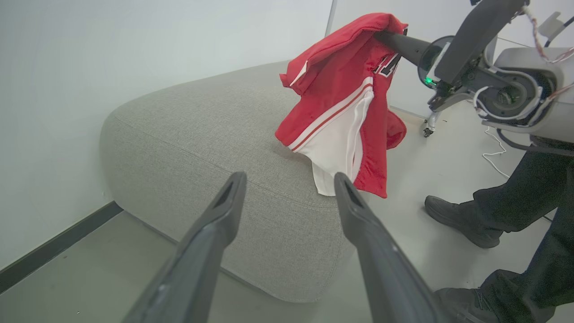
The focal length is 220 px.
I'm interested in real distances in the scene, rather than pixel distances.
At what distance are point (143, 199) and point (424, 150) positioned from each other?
57.41 inches

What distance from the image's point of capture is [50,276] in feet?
1.48

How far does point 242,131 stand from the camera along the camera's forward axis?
0.41m

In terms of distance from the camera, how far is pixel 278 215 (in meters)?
0.34

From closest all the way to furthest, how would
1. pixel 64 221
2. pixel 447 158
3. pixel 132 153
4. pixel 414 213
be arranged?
pixel 132 153 → pixel 64 221 → pixel 414 213 → pixel 447 158

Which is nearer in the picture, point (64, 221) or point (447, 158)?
point (64, 221)

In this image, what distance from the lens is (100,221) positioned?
1.868 feet

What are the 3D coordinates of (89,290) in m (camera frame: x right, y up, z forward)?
(-0.433, -0.260, 0.450)

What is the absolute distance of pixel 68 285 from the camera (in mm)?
447

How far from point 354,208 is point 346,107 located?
8.17 inches

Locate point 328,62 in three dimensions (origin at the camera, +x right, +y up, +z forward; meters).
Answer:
(0.051, 0.139, 0.275)

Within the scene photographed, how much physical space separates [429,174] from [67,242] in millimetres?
1427

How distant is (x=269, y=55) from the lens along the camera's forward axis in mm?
991

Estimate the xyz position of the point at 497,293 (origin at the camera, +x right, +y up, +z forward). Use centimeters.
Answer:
(51.0, -29.7, 49.7)

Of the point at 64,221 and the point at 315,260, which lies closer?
the point at 315,260

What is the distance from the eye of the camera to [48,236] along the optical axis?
0.46 meters

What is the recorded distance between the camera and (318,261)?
0.35m

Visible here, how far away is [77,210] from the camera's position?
505 millimetres

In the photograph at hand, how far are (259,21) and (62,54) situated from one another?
0.66m

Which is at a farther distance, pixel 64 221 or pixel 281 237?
pixel 64 221

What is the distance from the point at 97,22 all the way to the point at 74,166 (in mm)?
306

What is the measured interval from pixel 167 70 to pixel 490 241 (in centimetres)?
118.7

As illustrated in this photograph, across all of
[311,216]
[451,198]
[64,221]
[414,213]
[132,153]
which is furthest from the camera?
[451,198]
